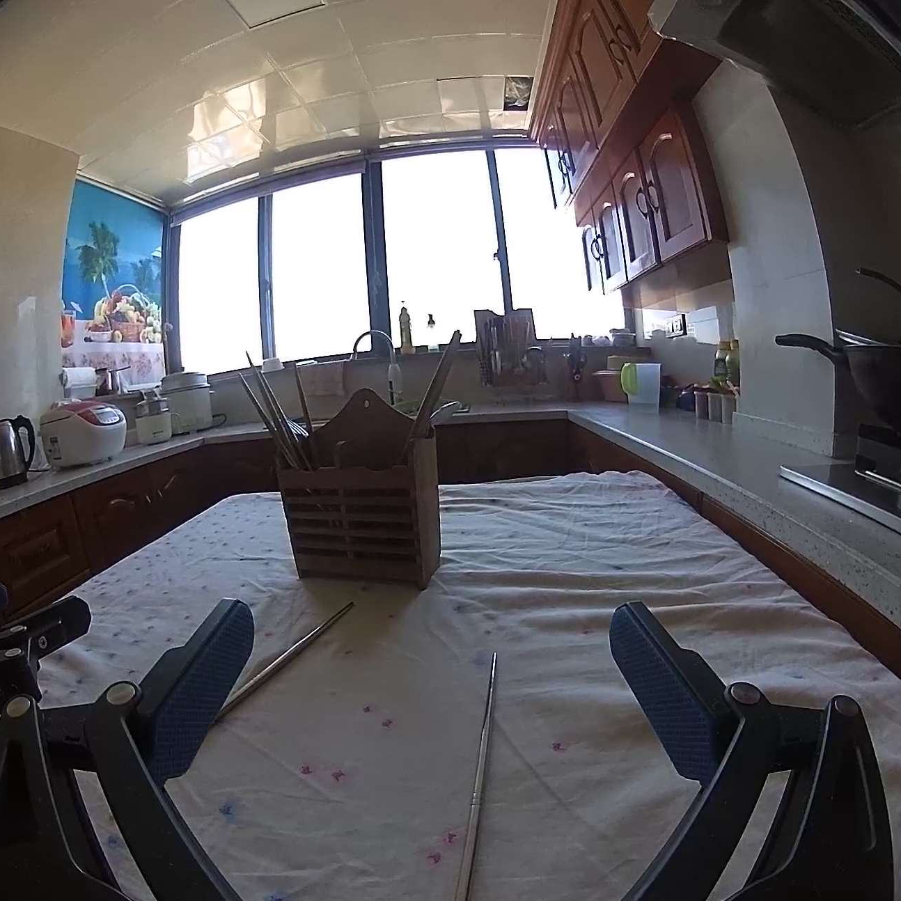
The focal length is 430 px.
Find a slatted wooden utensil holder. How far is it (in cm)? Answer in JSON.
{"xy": [356, 520], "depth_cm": 39.5}
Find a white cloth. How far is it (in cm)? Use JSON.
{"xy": [333, 790], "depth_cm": 17.0}
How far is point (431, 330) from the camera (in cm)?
207.3
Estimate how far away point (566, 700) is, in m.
0.23
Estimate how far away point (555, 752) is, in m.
0.19
